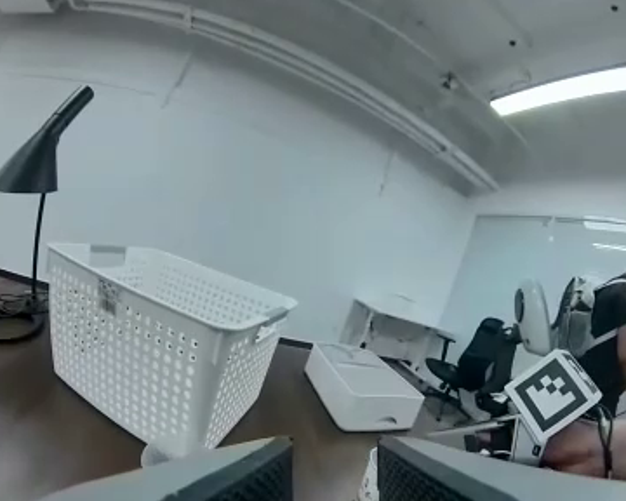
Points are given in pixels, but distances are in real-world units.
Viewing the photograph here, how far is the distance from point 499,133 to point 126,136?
4.228m

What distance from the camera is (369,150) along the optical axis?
10.097ft

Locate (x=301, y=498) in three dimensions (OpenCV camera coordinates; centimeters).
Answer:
(-2.2, 31.7, 24.5)

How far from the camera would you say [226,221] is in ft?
8.768

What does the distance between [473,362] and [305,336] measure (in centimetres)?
188.7

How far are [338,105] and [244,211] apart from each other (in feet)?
5.301

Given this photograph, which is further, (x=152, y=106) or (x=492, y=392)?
(x=152, y=106)

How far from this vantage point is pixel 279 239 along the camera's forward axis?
2.822 meters

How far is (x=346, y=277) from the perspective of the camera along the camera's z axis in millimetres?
3039

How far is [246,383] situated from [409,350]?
130.96 inches

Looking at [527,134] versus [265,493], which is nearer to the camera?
[265,493]

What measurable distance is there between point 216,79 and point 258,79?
43.0cm

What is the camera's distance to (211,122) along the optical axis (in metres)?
2.592

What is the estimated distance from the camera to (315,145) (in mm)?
2905

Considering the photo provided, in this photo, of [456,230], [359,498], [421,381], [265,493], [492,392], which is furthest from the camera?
[456,230]

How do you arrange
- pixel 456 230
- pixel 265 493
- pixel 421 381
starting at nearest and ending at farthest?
pixel 265 493 < pixel 421 381 < pixel 456 230

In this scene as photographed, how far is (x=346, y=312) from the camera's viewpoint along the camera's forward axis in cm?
305.6

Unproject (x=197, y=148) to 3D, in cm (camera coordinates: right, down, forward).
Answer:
(-114.7, -104.4, 256.5)

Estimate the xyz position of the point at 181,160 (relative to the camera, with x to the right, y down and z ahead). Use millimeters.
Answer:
(-1291, -922, 2526)

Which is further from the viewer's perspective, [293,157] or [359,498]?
[293,157]

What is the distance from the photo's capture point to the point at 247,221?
8.960ft

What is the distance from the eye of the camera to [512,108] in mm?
1875

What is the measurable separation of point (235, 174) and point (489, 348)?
10.072ft
